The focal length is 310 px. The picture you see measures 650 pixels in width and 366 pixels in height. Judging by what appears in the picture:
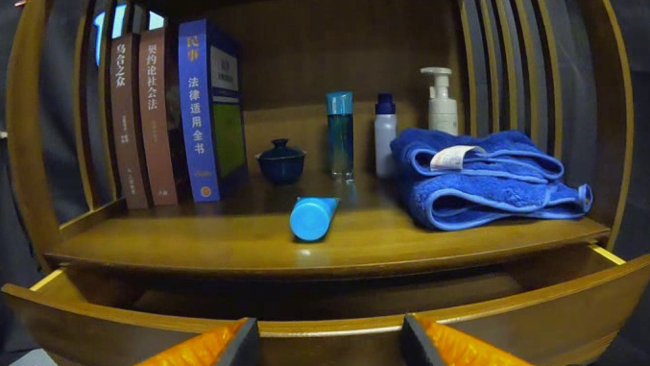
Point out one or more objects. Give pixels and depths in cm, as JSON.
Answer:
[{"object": "dark cap", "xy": [386, 104], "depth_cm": 43.0}, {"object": "countertop", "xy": [249, 239], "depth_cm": 24.9}, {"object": "drawer", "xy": [325, 340], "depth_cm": 13.0}]

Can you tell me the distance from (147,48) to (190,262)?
1.046 ft

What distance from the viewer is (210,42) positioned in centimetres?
35.4

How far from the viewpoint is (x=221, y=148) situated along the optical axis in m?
0.404

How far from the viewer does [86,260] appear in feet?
0.664

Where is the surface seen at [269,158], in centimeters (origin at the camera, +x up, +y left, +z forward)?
(4.0, 7.6, 42.6)

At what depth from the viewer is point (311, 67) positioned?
0.496 m

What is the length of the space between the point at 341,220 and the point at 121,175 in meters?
0.297

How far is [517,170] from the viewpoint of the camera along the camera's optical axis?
0.804ft

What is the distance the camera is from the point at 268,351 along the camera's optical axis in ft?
0.430

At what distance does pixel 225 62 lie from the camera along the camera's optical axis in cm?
41.7

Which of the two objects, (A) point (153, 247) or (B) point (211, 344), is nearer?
(B) point (211, 344)

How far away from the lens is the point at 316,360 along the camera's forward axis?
131 millimetres

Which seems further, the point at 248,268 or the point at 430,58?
the point at 430,58

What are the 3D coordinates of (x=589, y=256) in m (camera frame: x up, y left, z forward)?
(-0.067, -0.220, 0.186)

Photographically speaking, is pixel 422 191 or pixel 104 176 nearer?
pixel 422 191

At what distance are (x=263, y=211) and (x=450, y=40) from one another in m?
0.461

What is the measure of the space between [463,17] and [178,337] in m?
0.611
